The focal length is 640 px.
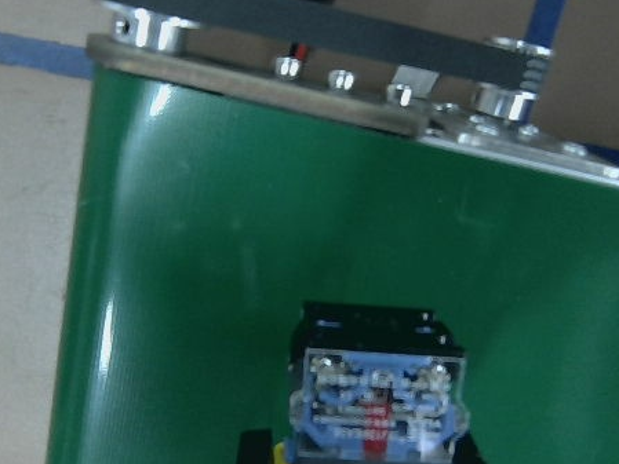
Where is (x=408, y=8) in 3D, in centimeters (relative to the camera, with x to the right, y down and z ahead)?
(3.3, -7.5, 21.5)

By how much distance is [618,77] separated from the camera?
0.229m

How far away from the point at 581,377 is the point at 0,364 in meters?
0.210

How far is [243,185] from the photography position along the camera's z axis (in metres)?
0.155

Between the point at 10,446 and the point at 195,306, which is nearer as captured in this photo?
the point at 195,306

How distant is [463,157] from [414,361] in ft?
0.175

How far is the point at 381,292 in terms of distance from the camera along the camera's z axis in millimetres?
169

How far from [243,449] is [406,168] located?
7.7 cm

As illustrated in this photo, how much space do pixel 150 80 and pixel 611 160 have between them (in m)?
0.176

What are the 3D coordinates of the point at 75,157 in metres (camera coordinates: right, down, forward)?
(-0.082, -0.026, 0.223)

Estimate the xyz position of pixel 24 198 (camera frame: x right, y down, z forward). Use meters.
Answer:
(-0.102, -0.012, 0.227)

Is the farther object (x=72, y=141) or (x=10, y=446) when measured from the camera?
(x=10, y=446)

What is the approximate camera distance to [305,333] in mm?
142

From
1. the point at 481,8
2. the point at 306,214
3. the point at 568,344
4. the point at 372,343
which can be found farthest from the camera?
the point at 481,8

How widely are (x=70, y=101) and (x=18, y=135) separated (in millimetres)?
22

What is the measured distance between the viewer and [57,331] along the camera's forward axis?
0.247 m

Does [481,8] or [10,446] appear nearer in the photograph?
[481,8]

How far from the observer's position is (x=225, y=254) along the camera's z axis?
0.161 m

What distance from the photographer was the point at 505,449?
19.0 centimetres

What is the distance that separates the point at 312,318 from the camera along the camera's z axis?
0.489ft

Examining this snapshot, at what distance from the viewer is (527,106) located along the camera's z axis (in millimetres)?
188

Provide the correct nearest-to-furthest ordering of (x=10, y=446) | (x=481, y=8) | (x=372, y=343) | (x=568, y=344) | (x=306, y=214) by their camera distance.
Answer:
(x=372, y=343)
(x=306, y=214)
(x=568, y=344)
(x=481, y=8)
(x=10, y=446)

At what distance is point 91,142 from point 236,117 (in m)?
0.035
